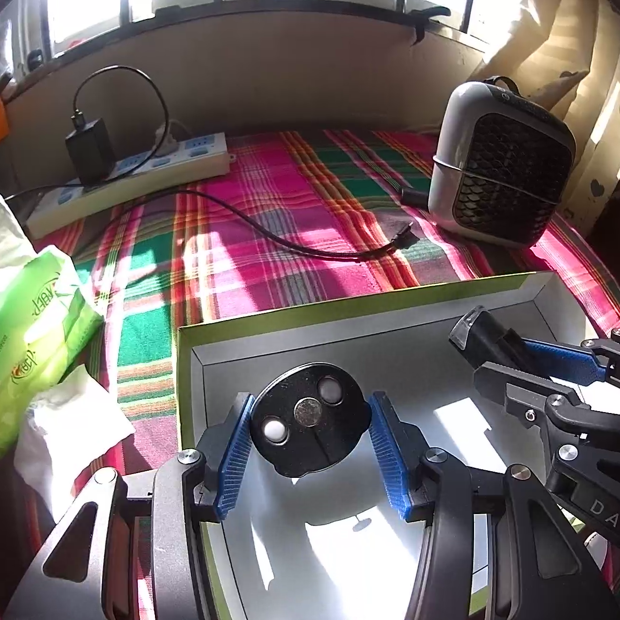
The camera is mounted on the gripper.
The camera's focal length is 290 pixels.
1. In the picture, if the round black disc slid a little to the left, would the sideways gap between the round black disc and the black charger widen?
no
2. Would pushing the round black disc to the left, as seen from the camera, move it toward the black charger?
yes
3. Suppose the power strip is dragged straight away from the grey mini fan. Which way does it move in the camera's view, left or right?
left
4. If this scene were split into depth-ordered layers for compositing, would the layer for the grey mini fan sit above the layer for the power strip?
yes
5. Suppose the picture is drawn on a screen starting at its bottom row. Which shows up first, the round black disc or the grey mini fan?
the round black disc
6. Suppose another picture is butted against this photo's left edge. Is the grey mini fan nearer that shared border than the opposite edge?
no
